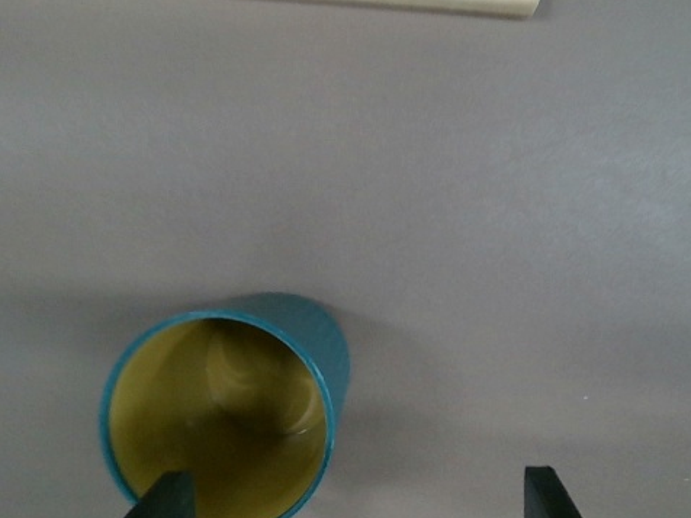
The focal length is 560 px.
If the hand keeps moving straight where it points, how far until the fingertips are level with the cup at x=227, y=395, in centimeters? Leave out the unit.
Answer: 11.9
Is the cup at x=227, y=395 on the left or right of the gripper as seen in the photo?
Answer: left
